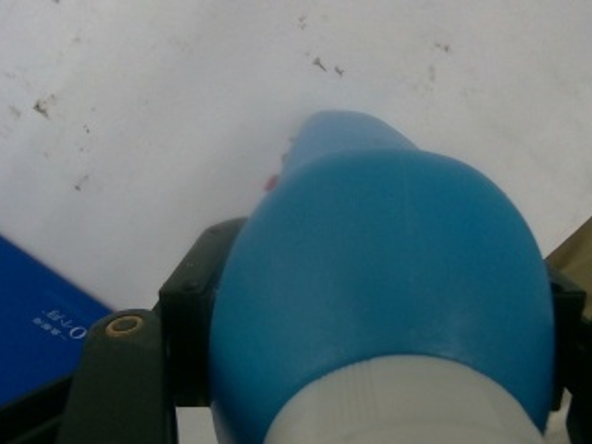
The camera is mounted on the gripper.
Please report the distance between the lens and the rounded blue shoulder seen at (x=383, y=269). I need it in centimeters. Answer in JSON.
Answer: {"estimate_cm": 5.8}
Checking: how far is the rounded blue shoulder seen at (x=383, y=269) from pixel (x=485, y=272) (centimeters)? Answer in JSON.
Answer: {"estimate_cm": 1.7}
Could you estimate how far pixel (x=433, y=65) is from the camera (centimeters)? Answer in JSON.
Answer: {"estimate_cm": 18.6}
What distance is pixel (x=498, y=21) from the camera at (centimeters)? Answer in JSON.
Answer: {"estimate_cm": 17.7}
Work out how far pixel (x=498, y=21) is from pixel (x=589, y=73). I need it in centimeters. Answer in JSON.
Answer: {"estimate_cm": 5.0}
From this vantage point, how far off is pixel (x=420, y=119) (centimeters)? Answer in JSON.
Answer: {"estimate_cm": 19.3}
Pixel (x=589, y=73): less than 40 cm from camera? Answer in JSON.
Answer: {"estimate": true}
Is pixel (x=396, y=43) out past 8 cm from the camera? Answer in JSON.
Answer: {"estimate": true}
